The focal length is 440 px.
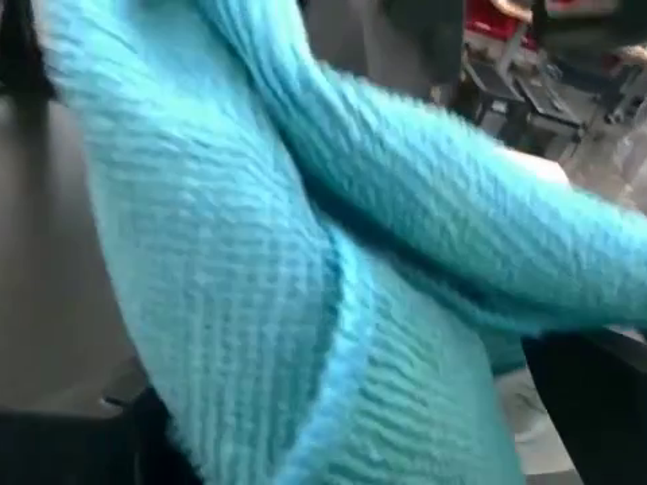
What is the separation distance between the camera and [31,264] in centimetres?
32.9

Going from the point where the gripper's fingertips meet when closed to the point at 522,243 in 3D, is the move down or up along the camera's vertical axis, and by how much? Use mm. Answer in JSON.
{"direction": "up", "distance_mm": 19}

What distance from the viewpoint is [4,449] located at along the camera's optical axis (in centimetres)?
4.2

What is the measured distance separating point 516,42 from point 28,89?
2935 mm

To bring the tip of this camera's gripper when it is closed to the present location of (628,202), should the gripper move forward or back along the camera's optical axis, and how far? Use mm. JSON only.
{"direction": "forward", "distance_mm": 220}

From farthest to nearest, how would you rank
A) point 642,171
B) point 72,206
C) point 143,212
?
point 72,206 > point 642,171 > point 143,212

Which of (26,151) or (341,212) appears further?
(26,151)

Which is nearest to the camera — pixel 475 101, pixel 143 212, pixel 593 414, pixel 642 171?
pixel 143 212

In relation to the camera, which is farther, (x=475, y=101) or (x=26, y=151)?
(x=475, y=101)

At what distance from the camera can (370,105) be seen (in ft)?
0.192

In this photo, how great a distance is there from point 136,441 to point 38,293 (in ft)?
0.995

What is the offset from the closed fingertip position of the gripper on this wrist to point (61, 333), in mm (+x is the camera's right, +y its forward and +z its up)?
(-189, 187, -41)

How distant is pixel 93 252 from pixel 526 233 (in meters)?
0.357

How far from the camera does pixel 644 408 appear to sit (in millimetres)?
66

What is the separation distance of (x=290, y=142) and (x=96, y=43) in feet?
0.090

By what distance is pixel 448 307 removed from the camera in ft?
0.214

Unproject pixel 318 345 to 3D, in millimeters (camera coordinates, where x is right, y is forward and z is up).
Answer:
(-1, 58, -14)

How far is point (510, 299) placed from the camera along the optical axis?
66 mm

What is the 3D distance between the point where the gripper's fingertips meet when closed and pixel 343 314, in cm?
5.4

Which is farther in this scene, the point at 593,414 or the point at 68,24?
the point at 593,414

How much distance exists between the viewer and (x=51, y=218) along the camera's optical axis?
365 millimetres

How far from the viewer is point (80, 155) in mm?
430

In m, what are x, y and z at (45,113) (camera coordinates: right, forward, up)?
(-0.289, 0.465, 0.134)

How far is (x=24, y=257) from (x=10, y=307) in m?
0.046

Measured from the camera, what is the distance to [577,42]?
0.134 m

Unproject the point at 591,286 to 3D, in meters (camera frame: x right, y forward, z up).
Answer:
(0.039, 0.061, -0.006)
